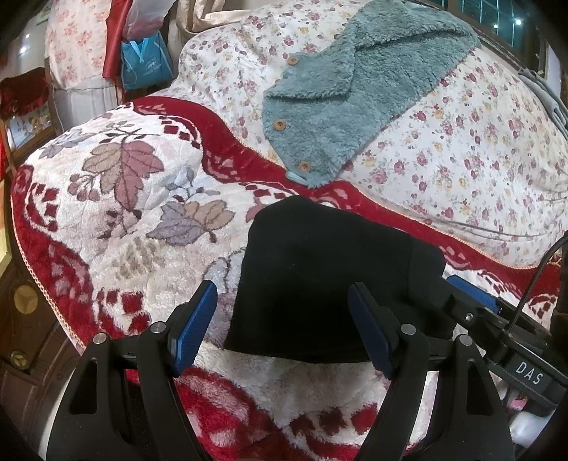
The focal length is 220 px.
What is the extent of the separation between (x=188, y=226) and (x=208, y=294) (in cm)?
21.6

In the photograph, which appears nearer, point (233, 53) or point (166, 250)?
point (166, 250)

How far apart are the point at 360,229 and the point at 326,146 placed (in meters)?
0.274

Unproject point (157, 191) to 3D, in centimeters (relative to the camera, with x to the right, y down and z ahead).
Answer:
(-21.0, -6.9, 32.6)

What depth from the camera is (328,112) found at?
0.411 m

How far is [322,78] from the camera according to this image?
1.290 feet

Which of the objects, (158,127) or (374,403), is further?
(158,127)

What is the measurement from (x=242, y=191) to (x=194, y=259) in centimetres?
17.0

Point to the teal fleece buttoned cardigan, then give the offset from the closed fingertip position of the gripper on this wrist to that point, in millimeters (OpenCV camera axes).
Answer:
[348,99], offset (146, -323, 265)

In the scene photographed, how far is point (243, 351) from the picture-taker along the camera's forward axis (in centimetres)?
12.9

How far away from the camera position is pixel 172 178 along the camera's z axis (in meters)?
0.351

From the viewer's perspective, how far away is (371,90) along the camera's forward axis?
379 mm

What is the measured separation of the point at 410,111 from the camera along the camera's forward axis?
0.377 metres

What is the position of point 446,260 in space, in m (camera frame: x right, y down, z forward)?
(0.299, 0.052, 0.313)

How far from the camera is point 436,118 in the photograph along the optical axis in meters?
0.357

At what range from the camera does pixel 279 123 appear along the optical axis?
0.448m

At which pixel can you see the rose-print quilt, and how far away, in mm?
(461, 159), 360 mm

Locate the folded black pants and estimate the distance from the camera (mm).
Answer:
[319,276], 167 mm

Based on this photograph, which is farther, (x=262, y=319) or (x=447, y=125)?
(x=447, y=125)

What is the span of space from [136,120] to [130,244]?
0.296m
